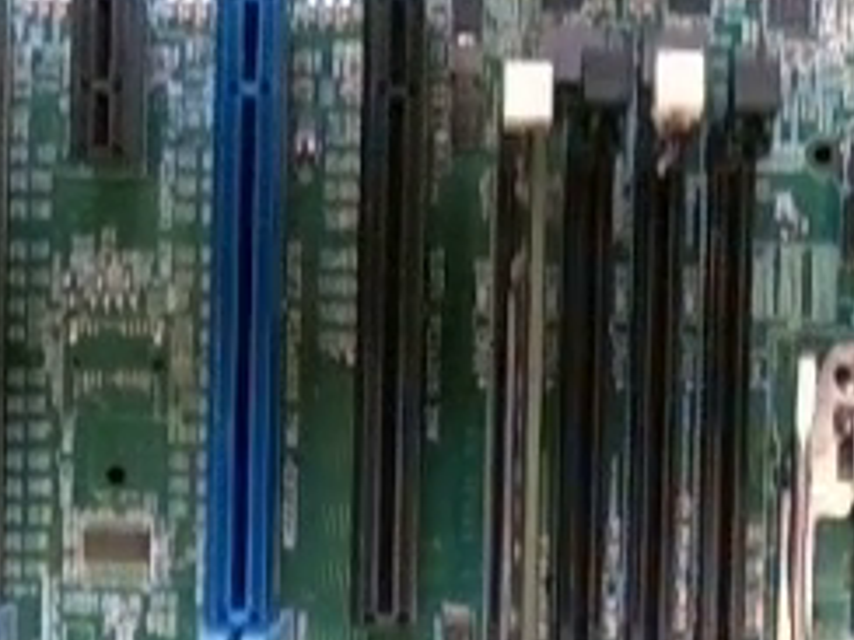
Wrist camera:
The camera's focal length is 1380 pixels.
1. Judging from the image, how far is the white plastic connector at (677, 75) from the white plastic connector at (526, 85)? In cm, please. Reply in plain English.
In the real scene, the white plastic connector at (677, 75) and the white plastic connector at (526, 85) are separated by 2.0cm, point to point.
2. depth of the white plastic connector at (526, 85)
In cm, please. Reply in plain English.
From the lens, the white plastic connector at (526, 85) is about 18.2cm away.
